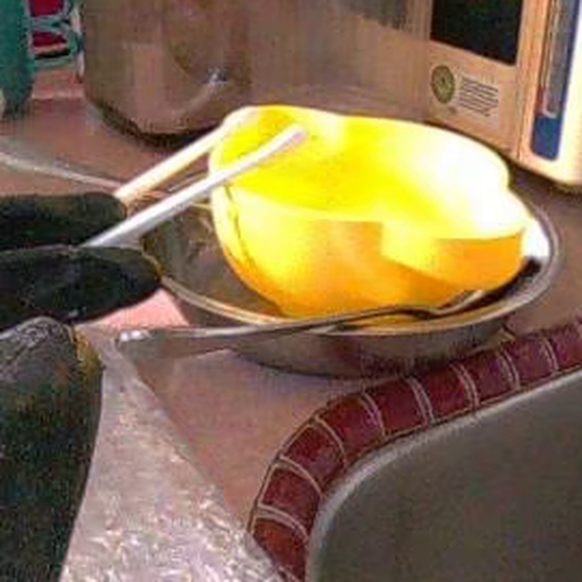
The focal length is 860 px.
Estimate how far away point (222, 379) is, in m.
0.289
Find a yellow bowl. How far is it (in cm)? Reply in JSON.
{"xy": [400, 183], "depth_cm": 34.9}
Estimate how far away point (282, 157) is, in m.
0.345
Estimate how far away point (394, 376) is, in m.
0.294
